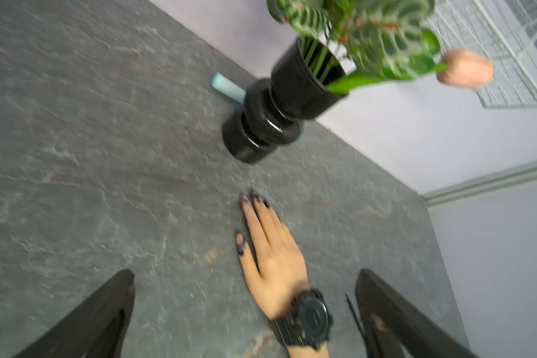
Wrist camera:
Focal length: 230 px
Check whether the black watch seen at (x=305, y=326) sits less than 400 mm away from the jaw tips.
yes

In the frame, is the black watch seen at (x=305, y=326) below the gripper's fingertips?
yes

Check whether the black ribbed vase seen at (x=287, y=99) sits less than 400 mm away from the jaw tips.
yes

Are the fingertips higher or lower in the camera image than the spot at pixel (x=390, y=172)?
lower

